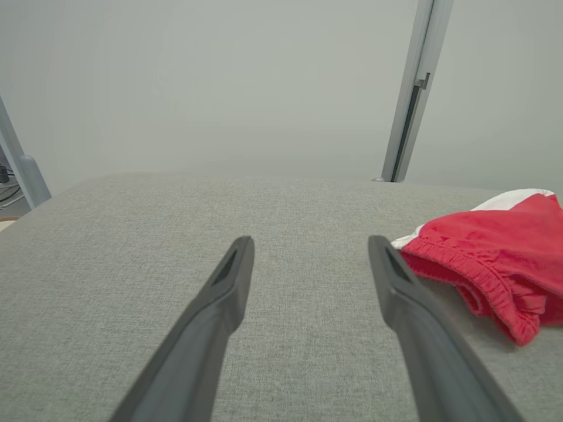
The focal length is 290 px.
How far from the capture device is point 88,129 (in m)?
0.772

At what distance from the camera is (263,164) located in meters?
0.774

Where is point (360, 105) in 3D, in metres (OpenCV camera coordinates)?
(0.186, -0.250, 0.672)

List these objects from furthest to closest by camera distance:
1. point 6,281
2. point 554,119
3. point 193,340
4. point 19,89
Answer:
point 19,89
point 554,119
point 6,281
point 193,340

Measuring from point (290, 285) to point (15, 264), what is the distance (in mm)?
255

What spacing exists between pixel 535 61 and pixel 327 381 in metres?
0.785

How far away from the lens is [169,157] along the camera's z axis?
2.595 ft

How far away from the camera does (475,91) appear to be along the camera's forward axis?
61.0 centimetres

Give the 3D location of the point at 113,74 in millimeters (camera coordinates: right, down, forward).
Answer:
(-376, -307, 697)

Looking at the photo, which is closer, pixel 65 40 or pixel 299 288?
pixel 299 288

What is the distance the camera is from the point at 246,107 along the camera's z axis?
2.310 feet

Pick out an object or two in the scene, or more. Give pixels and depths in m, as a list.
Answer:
- garment (535, 264): 0.190 m

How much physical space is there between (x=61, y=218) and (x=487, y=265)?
0.429 meters

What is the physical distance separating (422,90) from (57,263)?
0.711 metres

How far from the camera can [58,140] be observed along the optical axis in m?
0.797

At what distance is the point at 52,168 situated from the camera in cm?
84.4

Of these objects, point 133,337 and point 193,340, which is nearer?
point 193,340

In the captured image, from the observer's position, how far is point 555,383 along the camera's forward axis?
0.160 m
